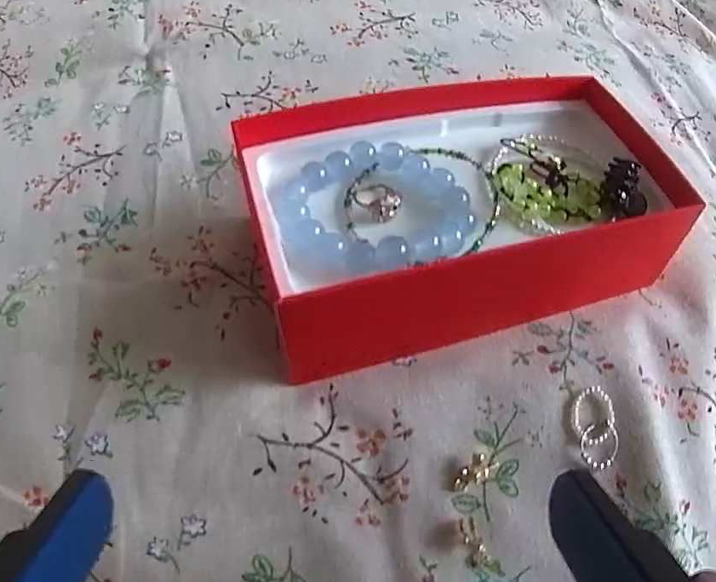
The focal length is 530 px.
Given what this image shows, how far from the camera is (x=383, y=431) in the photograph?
0.183 m

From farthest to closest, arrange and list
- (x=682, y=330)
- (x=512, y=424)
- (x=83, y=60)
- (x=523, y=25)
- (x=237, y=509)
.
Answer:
(x=523, y=25), (x=83, y=60), (x=682, y=330), (x=512, y=424), (x=237, y=509)

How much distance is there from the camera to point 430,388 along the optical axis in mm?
193

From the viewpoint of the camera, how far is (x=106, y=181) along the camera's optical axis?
0.248 metres

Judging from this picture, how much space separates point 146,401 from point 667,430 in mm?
207

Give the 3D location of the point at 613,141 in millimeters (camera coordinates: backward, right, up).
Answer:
(-224, 123, 73)

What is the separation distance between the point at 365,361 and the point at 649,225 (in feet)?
0.402

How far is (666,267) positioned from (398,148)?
0.148m

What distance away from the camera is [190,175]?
25.3cm

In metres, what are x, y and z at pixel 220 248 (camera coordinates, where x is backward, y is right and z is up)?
(-0.229, -0.061, 0.020)

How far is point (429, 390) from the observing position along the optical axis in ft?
0.632

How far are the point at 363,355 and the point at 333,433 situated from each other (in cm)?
3.0

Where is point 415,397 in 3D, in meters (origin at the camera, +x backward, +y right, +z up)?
(-0.191, 0.021, -0.039)

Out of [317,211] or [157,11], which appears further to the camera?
[157,11]

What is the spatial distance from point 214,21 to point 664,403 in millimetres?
343

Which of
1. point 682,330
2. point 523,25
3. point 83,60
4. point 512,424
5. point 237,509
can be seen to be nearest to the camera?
point 237,509

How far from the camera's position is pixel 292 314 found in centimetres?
15.7

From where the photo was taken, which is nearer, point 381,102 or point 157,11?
point 381,102

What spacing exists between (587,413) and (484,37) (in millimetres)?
266

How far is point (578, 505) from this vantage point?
9.3 cm

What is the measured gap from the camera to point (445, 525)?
16.7cm

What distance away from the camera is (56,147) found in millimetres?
258

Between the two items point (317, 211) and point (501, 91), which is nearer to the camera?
point (317, 211)
